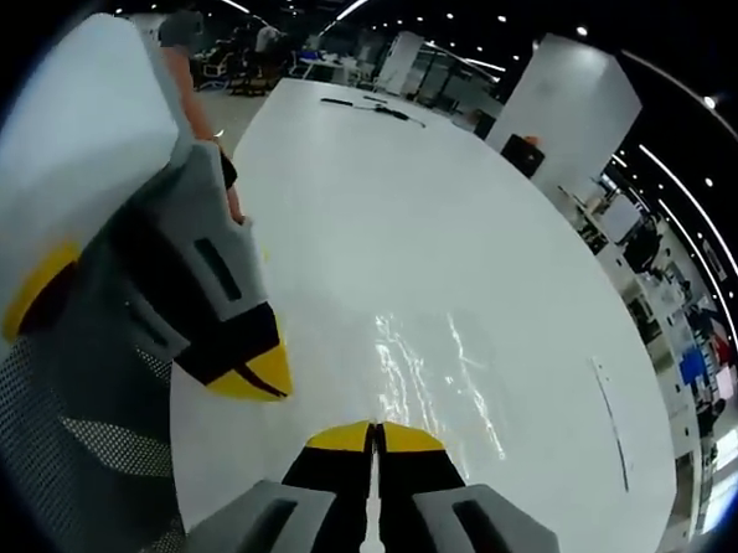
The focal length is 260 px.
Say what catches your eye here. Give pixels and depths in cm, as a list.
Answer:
- white table (347, 201): 37.4 cm

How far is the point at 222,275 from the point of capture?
0.267 ft

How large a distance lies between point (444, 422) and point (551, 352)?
0.773 feet

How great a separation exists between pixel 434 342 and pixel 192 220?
0.242m

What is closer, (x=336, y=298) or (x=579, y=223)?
(x=336, y=298)

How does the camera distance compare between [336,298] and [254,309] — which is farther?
[336,298]

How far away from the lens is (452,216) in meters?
0.460

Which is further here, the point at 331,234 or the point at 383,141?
the point at 383,141

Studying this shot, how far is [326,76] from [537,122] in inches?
122.11

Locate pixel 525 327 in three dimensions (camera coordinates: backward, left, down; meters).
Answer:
(-0.326, -0.226, 0.072)

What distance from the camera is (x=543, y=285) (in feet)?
1.420

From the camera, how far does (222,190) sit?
0.066 metres

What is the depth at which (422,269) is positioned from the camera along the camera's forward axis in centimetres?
32.6

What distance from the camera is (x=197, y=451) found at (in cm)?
12.4

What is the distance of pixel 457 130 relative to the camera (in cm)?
125.8

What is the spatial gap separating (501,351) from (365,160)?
431 mm

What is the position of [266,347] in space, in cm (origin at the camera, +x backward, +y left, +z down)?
(-11.4, 4.9, 3.3)

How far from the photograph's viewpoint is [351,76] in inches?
131.48
